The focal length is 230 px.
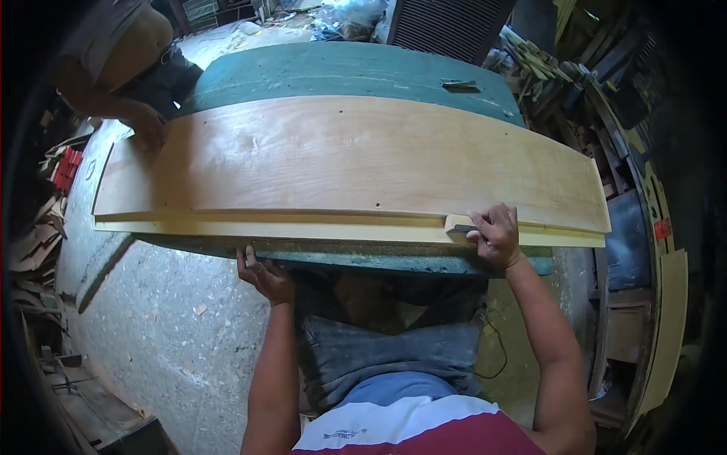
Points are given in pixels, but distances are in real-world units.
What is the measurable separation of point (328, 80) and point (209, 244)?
556mm

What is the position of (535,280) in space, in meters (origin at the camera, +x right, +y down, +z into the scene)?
(0.330, 0.079, 0.350)

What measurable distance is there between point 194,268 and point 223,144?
0.94 m

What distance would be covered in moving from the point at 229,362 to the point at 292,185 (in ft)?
3.52

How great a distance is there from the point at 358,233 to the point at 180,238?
0.42 meters

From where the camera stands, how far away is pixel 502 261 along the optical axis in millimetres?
401

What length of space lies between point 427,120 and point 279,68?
504mm

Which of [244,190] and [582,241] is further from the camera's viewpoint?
[582,241]

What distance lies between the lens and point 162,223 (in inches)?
15.95

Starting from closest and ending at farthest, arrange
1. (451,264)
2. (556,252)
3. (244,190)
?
1. (244,190)
2. (451,264)
3. (556,252)

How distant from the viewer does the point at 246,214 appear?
42.5 centimetres

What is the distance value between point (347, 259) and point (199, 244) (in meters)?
0.34

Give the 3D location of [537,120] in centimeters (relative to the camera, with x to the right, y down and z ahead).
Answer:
(150.3, -102.6, 138.4)

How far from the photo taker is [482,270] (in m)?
0.47

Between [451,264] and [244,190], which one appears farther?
[451,264]

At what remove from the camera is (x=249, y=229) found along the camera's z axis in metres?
0.43

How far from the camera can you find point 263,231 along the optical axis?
434 millimetres

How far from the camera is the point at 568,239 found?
484 mm

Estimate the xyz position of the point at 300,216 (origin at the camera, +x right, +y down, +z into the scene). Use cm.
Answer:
(-11.9, -4.3, 43.5)

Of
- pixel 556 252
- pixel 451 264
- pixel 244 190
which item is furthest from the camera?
pixel 556 252

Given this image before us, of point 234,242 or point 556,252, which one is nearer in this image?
point 234,242

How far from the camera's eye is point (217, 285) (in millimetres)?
1040

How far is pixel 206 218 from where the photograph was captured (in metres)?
0.42
